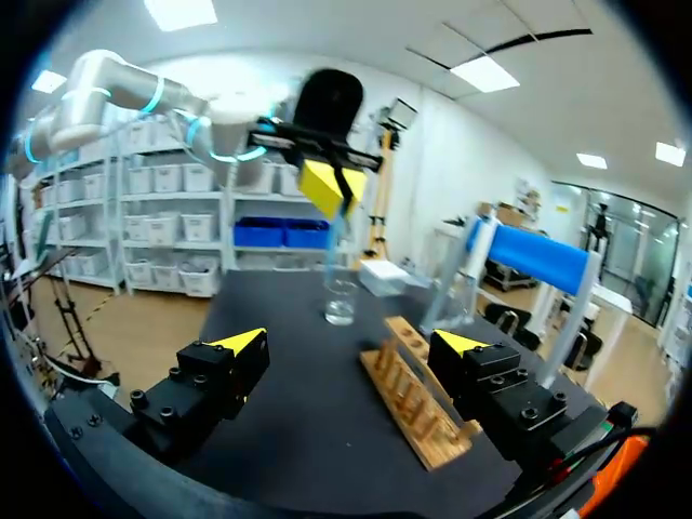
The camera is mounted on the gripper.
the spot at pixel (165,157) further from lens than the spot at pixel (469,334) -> Yes.
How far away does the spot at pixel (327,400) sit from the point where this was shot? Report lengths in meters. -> ~0.28 metres.
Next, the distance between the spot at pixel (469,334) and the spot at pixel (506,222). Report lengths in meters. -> ~3.32 metres.
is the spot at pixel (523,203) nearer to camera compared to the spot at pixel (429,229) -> No.
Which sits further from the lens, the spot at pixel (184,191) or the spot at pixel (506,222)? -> The spot at pixel (506,222).
